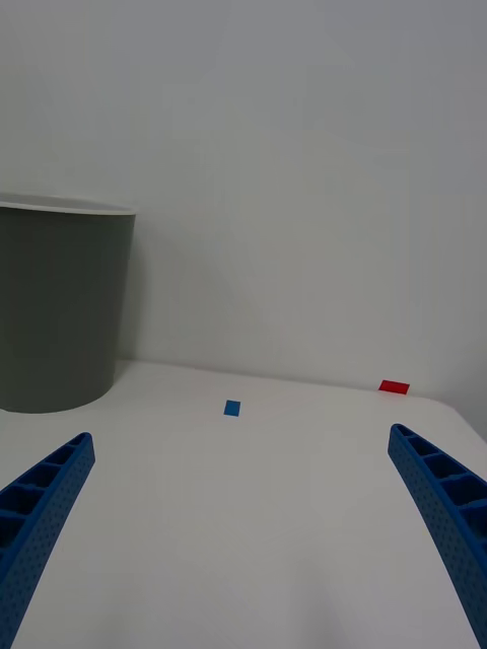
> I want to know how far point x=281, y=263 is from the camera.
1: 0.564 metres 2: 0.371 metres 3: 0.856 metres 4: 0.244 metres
1
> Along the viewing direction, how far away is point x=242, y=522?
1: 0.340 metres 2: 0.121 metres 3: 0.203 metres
1
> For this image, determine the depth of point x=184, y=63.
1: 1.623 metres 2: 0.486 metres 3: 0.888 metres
2
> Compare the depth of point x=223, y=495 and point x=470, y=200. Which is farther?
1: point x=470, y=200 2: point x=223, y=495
1
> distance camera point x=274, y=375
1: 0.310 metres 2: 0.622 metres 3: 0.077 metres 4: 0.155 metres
2
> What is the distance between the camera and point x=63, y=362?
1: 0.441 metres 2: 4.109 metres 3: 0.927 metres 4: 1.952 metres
1
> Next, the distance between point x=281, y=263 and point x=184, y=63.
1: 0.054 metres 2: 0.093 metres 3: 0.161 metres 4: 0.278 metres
4
